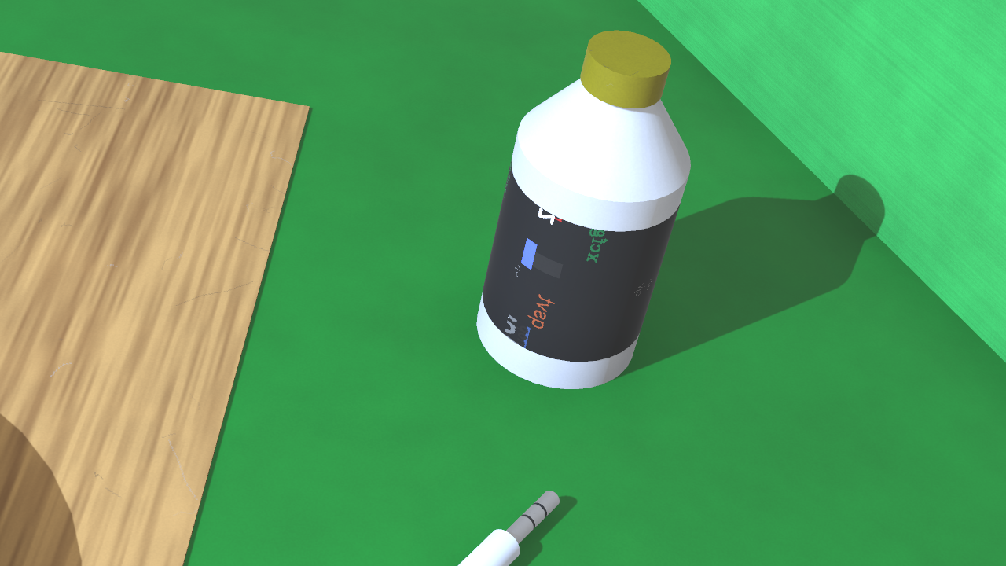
lens-to-bottle located at [585, 220] distance (inches): 21.6
distance from camera to pixel [847, 353] (inches): 25.5
lens-to-plug located at [509, 539] distance (inches): 20.6
the bottle located at [585, 220] distance from the plug located at [509, 539] (inches): 4.6
camera depth of pixel [310, 386] (inches): 22.7
estimated depth of pixel [537, 112] (inches): 22.1
camera range to pixel [219, 504] (inches): 20.8
